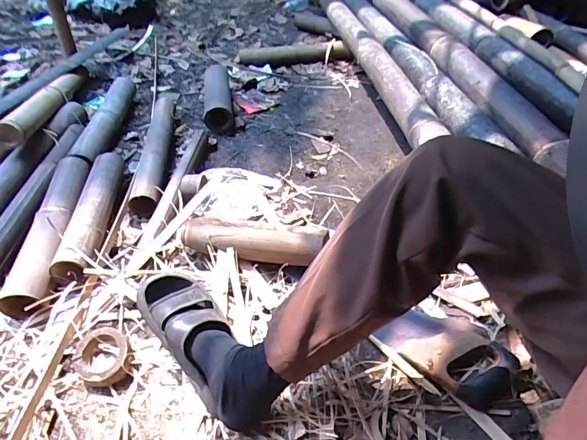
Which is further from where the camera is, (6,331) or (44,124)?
(44,124)

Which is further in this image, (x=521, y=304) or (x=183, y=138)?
(x=183, y=138)

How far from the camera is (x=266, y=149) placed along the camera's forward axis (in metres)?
1.135

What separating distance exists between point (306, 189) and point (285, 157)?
0.156 m

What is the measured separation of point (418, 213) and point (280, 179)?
0.642 meters

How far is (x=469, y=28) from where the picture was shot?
1.217m

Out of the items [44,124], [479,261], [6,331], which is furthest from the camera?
[44,124]

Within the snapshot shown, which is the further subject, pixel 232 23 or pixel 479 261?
pixel 232 23

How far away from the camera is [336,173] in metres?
1.036

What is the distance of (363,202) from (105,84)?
4.481ft

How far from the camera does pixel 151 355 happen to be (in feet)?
2.290

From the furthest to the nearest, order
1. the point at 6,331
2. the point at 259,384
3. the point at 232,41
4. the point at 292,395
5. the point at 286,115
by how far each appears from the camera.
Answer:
the point at 232,41
the point at 286,115
the point at 6,331
the point at 292,395
the point at 259,384

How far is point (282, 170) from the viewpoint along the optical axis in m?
1.080

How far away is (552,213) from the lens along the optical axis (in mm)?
404

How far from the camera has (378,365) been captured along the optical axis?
0.651 m

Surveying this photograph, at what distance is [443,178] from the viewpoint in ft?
1.354

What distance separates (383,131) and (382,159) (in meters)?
0.125

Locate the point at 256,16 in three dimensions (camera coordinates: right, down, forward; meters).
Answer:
(-0.189, -1.045, 2.094)

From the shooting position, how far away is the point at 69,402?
0.647m

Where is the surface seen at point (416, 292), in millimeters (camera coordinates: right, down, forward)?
(146, 86, 480)

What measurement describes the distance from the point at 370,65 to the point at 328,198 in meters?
0.499

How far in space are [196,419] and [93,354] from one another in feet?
0.721

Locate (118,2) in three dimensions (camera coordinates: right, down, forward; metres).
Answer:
(-0.839, -1.045, 1.954)
